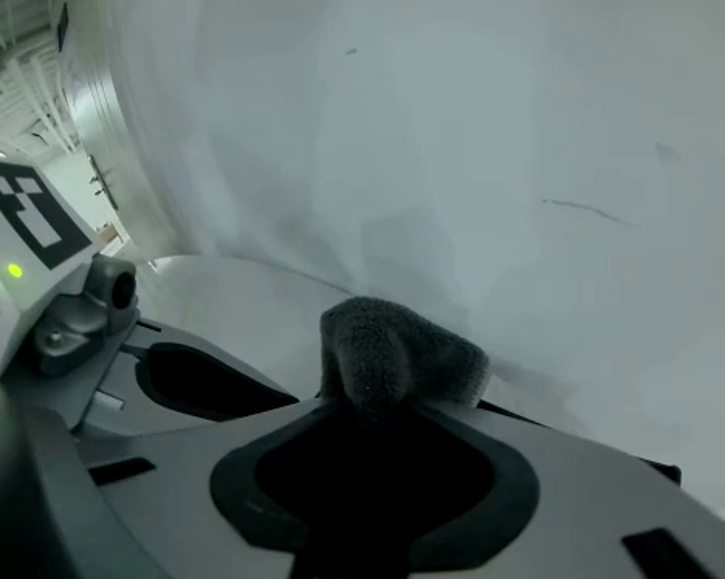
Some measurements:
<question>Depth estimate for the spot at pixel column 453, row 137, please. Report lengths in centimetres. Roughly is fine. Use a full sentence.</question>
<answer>Seen from the camera, the spot at pixel column 453, row 137 lies at a depth of 13 centimetres.</answer>
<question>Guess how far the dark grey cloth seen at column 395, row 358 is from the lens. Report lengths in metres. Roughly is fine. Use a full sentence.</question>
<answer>In camera coordinates, the dark grey cloth seen at column 395, row 358 has a depth of 0.10 metres.</answer>
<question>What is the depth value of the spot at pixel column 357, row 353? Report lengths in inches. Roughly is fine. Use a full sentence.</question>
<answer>In this image, the depth of the spot at pixel column 357, row 353 is roughly 4 inches.</answer>
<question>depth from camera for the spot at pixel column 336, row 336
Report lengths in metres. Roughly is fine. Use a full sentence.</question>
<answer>The spot at pixel column 336, row 336 has a depth from the camera of 0.11 metres.</answer>
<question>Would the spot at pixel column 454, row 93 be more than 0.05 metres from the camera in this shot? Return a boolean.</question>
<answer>True</answer>
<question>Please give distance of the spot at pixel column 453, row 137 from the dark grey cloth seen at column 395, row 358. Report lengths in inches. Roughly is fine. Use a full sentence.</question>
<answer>The direct distance between the spot at pixel column 453, row 137 and the dark grey cloth seen at column 395, row 358 works out to 6 inches.</answer>
